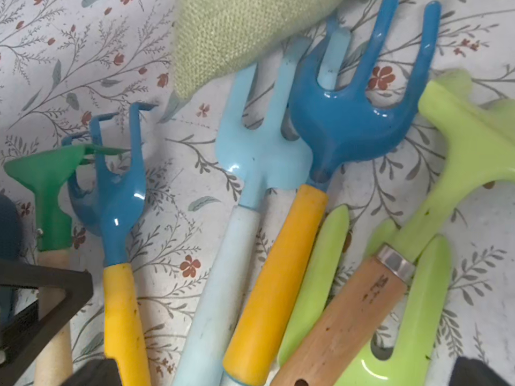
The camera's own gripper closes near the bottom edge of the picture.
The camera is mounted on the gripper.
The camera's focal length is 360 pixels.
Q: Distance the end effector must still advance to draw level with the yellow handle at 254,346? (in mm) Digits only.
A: 68
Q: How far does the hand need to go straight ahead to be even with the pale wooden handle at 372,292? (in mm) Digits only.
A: 63
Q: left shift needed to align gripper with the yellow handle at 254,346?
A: yes
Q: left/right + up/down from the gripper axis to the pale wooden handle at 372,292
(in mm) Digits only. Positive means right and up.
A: 39, -29
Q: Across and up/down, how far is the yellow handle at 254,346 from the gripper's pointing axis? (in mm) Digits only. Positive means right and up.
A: -16, -69
